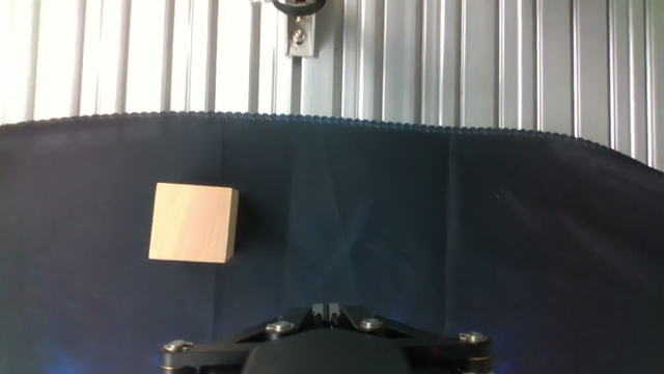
Operator: From the camera, how far is point [379, 201]? Tell me briefly.
Robot: Around 442mm.
Operator: In this picture, how far from the camera is point [532, 152]? Tell me briefly.
Robot: It's 453mm away.
Operator: Camera distance of point [182, 86]? Tell me briefly.
Robot: Point [182, 86] sits about 433mm away.
